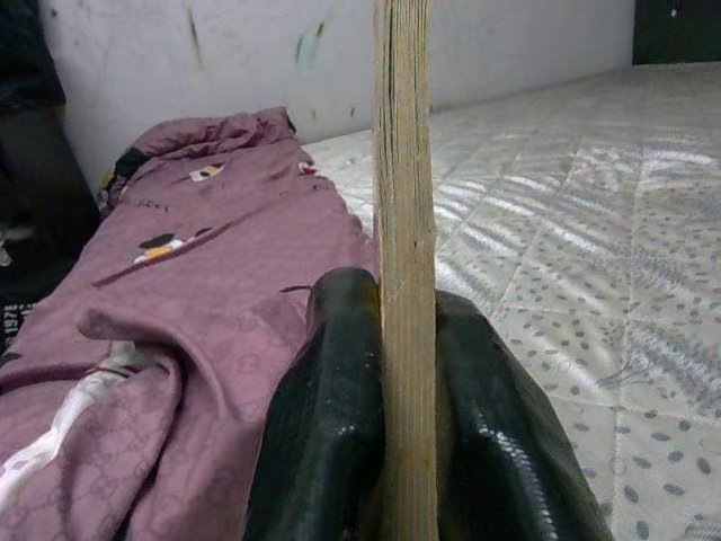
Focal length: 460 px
Question: how far away is point x=500, y=204 from the camera in this shot
In centimeters, please.
Answer: 62.1cm

Question: What's the depth to point x=130, y=324 (centimeters)?
Answer: 28.5cm

Question: Quick check: how far is point x=384, y=25 from point x=276, y=139 (centimeters)?
Answer: 127.6cm

Question: Relative to the camera, is point x=384, y=25 nearer than point x=546, y=206?
Answer: Yes

